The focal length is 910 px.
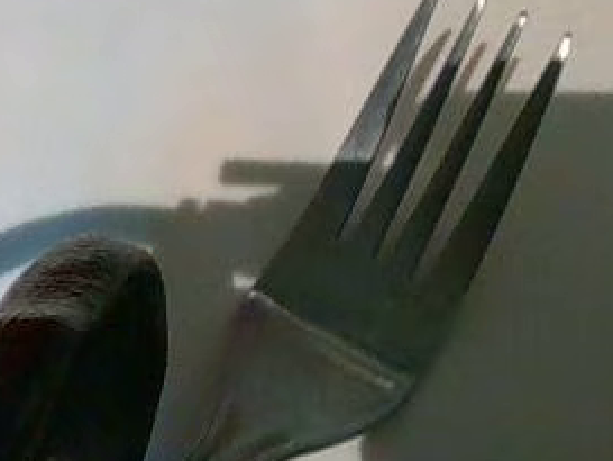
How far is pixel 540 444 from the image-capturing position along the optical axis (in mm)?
113

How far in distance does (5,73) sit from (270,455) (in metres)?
0.077

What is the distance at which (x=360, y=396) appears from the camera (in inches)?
4.60

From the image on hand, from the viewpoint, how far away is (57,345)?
77 millimetres

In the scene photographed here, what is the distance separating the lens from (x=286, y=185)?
134 mm

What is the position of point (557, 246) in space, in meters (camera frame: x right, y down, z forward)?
(0.036, 0.002, 0.128)

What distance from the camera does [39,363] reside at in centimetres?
7.4

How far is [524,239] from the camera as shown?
0.423 ft

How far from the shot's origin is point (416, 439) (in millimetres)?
115

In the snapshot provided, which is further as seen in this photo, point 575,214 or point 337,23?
point 337,23

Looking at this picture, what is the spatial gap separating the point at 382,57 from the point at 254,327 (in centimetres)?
5.2

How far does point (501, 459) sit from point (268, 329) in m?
0.034

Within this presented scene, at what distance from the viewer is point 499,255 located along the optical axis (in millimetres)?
128

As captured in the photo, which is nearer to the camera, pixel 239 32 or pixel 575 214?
pixel 575 214

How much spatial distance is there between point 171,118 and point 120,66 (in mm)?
14

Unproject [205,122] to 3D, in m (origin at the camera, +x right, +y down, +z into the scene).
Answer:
(-0.016, -0.017, 0.141)

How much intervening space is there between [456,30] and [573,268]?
0.048 meters

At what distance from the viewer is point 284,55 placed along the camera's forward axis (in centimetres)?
14.9

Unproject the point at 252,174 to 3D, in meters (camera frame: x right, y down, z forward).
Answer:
(-0.008, -0.008, 0.136)

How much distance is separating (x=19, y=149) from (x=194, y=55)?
3.2 centimetres
